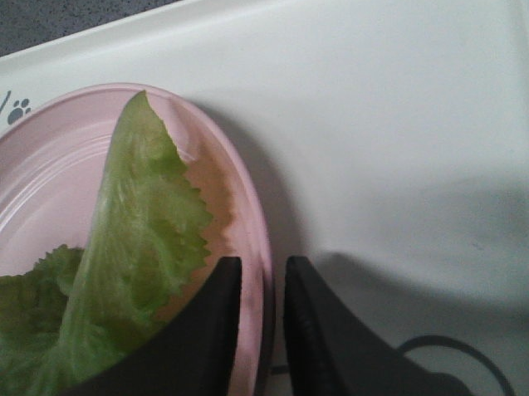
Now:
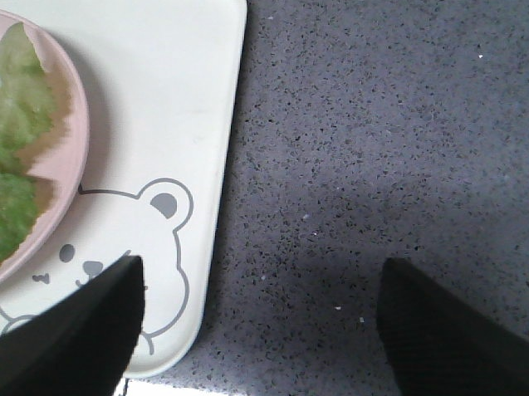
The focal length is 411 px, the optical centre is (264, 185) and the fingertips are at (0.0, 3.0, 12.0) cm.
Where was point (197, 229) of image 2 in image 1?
out of view
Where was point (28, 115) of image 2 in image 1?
[170, 242]
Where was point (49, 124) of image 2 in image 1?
[203, 250]
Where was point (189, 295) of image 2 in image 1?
out of view
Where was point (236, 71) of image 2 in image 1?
out of view
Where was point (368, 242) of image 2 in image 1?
out of view
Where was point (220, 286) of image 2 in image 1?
out of view
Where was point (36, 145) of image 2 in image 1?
[186, 297]
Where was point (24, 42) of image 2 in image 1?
[150, 121]
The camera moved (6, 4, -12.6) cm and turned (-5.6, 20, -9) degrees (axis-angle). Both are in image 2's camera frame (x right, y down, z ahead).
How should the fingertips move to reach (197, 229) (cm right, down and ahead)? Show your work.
Match in image 1: out of view, so can't triangulate
Depth ≈ 24.9 cm
Right of the camera = (x − centre x) × depth / focal length = (197 − 264) × 24.9 / 411 = -4.1 cm
Down from the camera = (y − centre y) × depth / focal length = (229 − 185) × 24.9 / 411 = 2.7 cm
From the fingertips = (right, down, depth) − fingertips = (-4.1, 2.7, 24.9) − (0.0, 3.0, 12.0) = (-4.1, -0.3, 12.9) cm
Between the fingers? no
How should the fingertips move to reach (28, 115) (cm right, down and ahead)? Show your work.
Match in image 1: (170, 242)
Lens distortion: small
With the camera's turn undone = (170, 242) rotated by (5.6, -20, 9) degrees = (-6, 177)
Parallax in y = 177 − 115 = 62 px
Pixels from centre = 177 − 185 = -8 px
Depth = (focal length × move down − pixels from centre × move ahead) / parallax = (411 × 4 − (-8) × (-12.6)) / 62 = (1644 − 100.8) / 62 = 1543.2 / 62 = 24.9 cm
Right of the camera = (x − centre x) × depth / focal length = (28 − 264) × 24.9 / 411 = -14.3 cm
Down from the camera = (y − centre y) × depth / focal length = (115 − 185) × 24.9 / 411 = -4.2 cm
From the fingertips = (right, down, depth) − fingertips = (-14.3, -4.2, 24.9) − (0.0, 3.0, 12.0) = (-14.3, -7.2, 12.9) cm
Between the fingers? no
